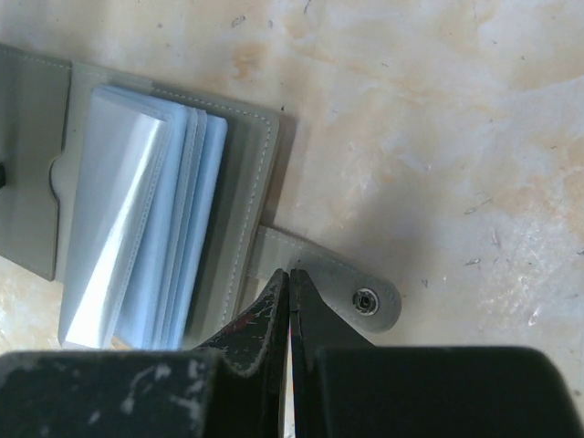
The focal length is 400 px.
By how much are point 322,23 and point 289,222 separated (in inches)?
2.85

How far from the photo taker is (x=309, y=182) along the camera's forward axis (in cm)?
14.8

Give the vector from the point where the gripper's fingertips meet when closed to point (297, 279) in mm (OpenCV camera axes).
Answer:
(2, -2, -20)

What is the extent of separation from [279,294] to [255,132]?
0.065 meters

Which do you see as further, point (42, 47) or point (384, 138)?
point (42, 47)

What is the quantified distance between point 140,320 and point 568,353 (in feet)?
0.486

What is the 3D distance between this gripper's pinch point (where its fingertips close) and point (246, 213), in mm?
30

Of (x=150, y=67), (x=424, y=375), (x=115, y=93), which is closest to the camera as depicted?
(x=424, y=375)

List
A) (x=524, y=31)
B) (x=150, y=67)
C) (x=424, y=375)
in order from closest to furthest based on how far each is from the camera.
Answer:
(x=424, y=375)
(x=524, y=31)
(x=150, y=67)

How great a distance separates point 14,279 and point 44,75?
0.354ft

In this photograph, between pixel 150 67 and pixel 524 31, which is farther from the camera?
pixel 150 67

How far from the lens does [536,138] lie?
0.121 metres

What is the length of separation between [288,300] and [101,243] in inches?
2.92

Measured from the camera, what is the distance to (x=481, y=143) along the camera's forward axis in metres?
0.127

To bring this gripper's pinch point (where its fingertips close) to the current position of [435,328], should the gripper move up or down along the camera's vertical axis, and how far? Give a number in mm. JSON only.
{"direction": "down", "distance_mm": 18}

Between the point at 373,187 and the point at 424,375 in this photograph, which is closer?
the point at 424,375

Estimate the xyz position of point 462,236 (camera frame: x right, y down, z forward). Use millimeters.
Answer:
(58, 6, 133)

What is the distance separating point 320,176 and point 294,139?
0.017 metres

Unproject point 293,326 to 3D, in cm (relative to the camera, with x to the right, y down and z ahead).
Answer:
(0.0, 2.6, 9.4)

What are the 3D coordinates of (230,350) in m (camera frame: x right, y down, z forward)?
(-0.012, 0.025, 0.076)

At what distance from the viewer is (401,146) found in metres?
0.135

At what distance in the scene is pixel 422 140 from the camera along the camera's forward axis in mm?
133

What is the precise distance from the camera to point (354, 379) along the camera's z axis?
3.2 centimetres

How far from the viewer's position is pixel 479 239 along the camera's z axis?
131 millimetres

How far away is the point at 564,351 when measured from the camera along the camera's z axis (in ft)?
0.416

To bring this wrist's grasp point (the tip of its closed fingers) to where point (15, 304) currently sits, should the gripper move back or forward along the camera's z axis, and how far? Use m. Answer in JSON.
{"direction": "forward", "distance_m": 0.064}

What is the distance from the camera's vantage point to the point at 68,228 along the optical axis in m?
0.185
